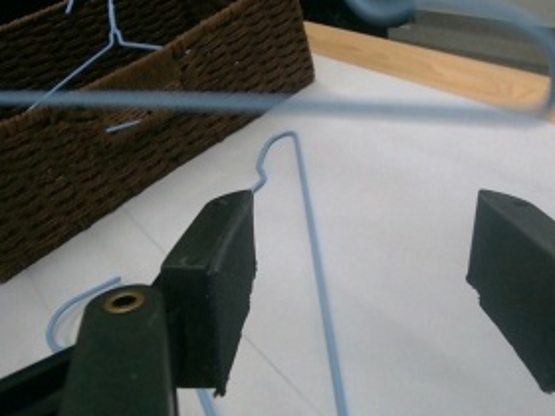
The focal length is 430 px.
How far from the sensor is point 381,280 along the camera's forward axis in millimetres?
285

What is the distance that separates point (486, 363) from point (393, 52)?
1.367ft

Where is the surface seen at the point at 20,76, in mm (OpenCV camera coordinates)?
(-305, -158, 547)

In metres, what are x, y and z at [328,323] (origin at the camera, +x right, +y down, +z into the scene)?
(0.033, 0.074, 0.274)

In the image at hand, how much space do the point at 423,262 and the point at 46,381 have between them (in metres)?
0.255

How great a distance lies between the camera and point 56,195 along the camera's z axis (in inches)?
15.12

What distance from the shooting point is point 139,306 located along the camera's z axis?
0.069 metres

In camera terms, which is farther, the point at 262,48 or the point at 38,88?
the point at 38,88

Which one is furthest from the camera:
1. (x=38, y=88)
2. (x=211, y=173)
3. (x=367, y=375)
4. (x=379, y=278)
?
(x=38, y=88)

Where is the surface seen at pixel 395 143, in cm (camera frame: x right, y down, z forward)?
(10.7, -5.8, 37.8)

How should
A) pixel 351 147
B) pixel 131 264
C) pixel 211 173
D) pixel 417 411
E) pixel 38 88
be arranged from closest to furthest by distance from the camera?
pixel 417 411, pixel 131 264, pixel 351 147, pixel 211 173, pixel 38 88

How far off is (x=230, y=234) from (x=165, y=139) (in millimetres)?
355

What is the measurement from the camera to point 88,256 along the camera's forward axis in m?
0.385

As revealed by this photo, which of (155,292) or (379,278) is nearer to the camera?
(155,292)

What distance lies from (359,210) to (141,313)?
281mm

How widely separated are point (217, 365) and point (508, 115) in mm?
374

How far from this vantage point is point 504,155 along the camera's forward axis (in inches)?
13.03

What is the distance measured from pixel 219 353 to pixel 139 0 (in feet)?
2.005

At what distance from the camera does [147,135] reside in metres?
0.408

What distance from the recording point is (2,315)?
0.362 m

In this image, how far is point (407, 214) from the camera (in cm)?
31.7

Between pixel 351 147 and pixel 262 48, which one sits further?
pixel 262 48

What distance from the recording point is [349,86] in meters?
0.465
